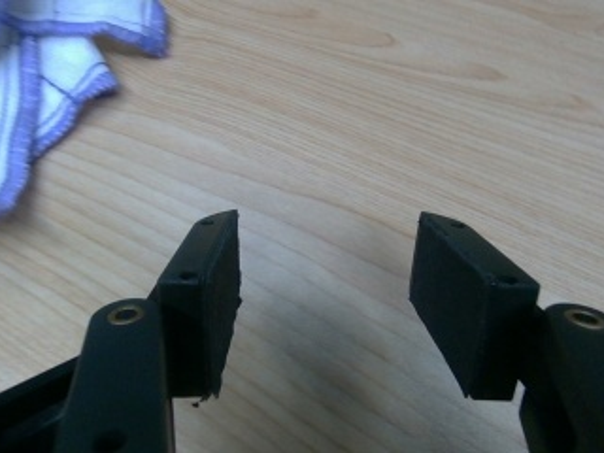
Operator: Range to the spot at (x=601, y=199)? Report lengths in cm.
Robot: 15.1 centimetres
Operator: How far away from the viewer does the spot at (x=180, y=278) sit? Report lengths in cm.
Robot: 7.2 centimetres
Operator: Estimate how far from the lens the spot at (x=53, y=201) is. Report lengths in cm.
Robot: 14.1 centimetres
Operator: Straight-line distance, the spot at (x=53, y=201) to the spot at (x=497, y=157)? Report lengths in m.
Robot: 0.164 metres
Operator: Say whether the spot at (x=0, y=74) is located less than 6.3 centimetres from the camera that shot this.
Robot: nope
